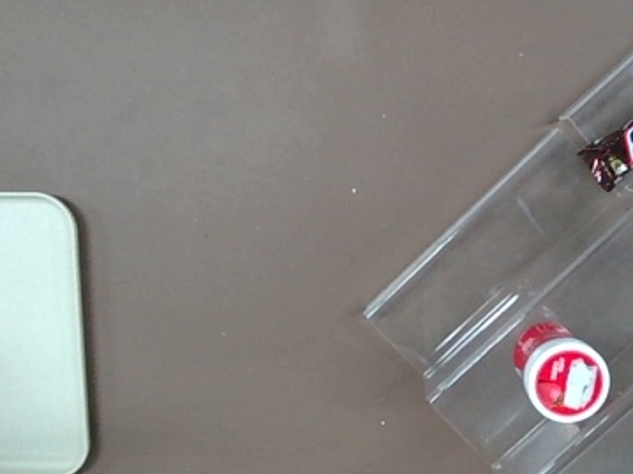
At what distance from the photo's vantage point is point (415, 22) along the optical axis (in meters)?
0.587

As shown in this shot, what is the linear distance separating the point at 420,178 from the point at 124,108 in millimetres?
257

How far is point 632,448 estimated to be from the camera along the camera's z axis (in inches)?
19.67

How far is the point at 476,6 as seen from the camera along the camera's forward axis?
57.8cm

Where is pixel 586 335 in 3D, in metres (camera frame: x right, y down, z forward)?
(0.232, 0.085, 0.576)

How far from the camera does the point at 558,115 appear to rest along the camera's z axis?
1.875 feet

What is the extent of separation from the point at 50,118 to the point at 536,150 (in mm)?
412

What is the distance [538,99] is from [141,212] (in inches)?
13.91

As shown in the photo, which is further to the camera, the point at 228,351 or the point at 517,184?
the point at 228,351

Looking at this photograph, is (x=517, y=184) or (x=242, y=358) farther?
(x=242, y=358)

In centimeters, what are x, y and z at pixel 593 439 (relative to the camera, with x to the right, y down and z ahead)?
(20.9, 15.4, 50.0)

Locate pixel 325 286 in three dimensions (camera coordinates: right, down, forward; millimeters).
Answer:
(8, 43, 617)

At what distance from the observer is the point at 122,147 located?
63.7 cm

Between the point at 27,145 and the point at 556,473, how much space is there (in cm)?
51.6

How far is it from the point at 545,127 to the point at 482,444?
0.280m

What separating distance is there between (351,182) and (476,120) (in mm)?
118

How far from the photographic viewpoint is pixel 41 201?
25.48 inches

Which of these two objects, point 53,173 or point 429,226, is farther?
point 53,173

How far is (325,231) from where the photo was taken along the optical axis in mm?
614

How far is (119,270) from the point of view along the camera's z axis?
0.647m

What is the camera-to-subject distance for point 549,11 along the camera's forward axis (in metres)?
0.569
